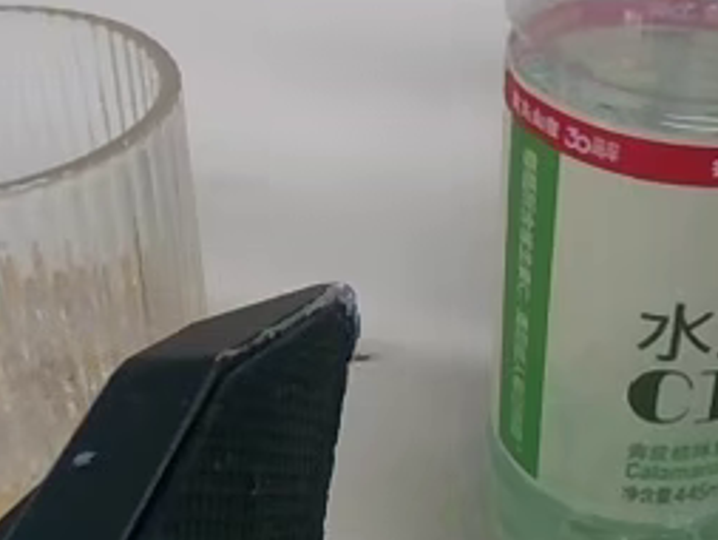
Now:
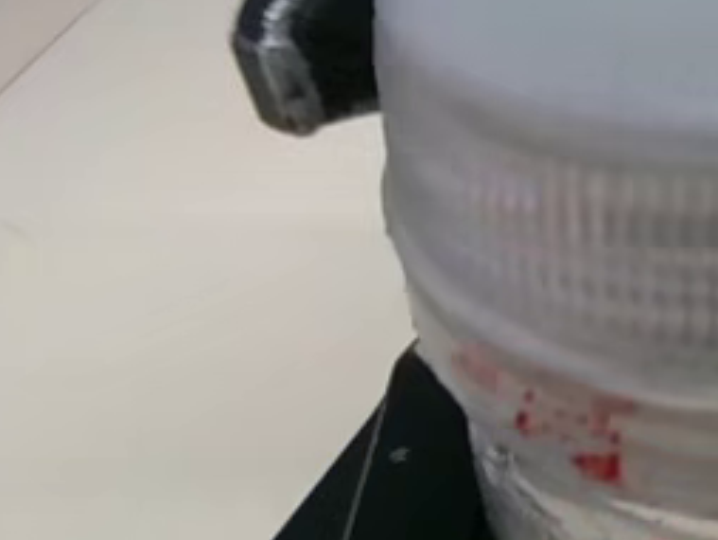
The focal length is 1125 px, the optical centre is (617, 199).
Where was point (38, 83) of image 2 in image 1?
out of view
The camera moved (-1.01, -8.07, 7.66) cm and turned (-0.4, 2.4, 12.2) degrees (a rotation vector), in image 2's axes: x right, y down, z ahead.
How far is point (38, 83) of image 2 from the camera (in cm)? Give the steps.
Same point in image 1: out of view, so can't triangulate
Depth: about 48.4 cm
